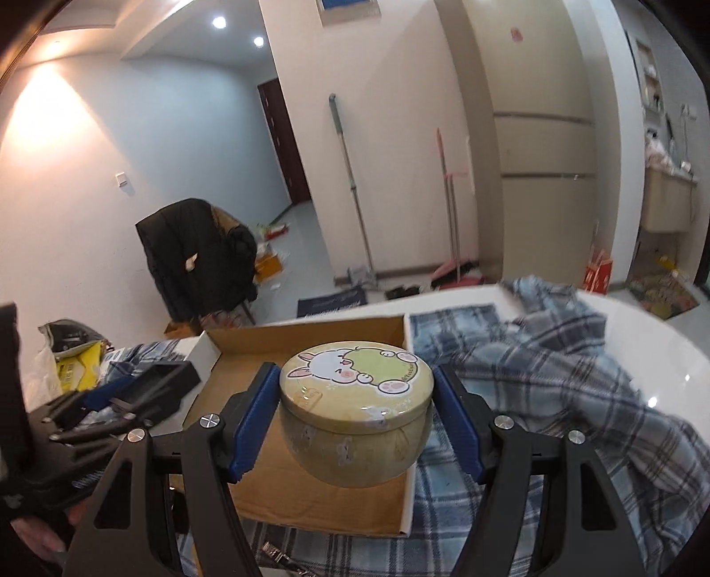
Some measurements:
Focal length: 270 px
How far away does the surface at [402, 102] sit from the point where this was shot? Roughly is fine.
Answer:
1.15 meters.
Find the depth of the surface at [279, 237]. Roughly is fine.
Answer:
3.06 meters.
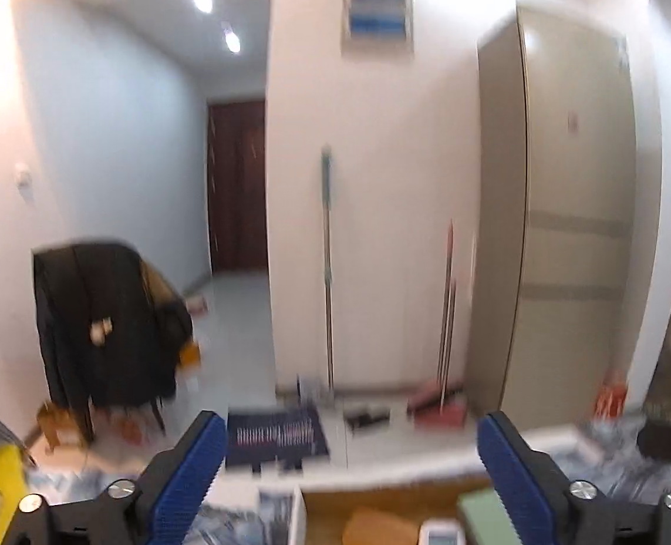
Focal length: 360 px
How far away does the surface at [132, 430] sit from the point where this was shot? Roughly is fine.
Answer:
1.34 meters.
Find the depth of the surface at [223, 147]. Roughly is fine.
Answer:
3.97 meters.
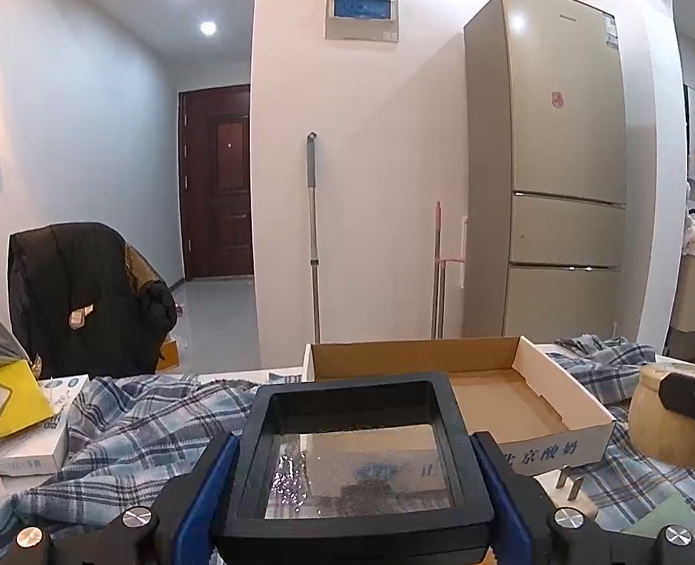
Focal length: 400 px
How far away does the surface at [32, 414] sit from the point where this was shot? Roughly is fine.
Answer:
0.28 meters.
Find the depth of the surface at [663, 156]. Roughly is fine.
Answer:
1.30 meters.
